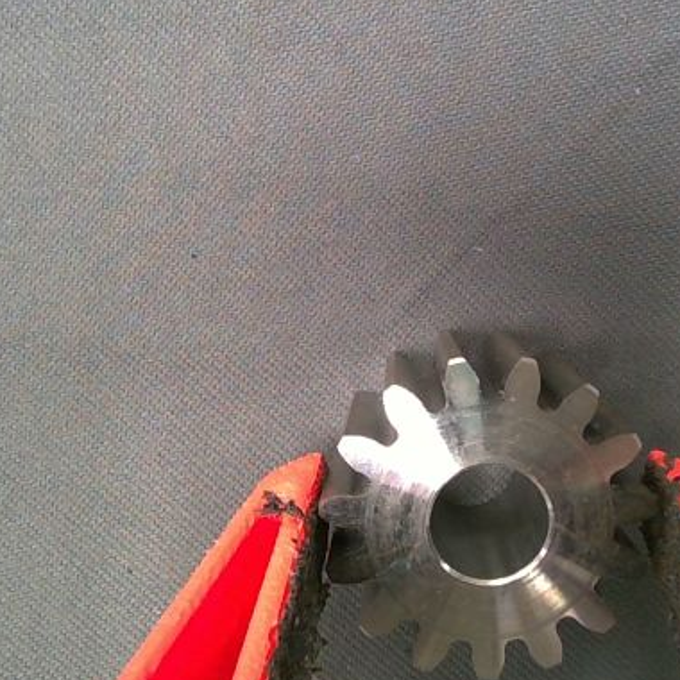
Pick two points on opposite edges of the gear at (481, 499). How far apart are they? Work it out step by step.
Actual size ≈ 4.0 cm
Opposite edges: (435, 664), (523, 354)
Size in pixels = √((523 − 435)² + (664 − 354)²) = 322 px
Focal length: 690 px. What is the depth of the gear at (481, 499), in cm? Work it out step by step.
Distance = focal length × actual size / size in pixels = 690 × 4.0 / 322 = 8.6 cm
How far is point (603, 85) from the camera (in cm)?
10.2
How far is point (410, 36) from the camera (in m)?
0.100
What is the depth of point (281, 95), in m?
0.100
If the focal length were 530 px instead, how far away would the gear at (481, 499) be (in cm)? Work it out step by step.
Distance = focal length × actual size / size in pixels = 530 × 4.0 / 322 = 6.6 cm
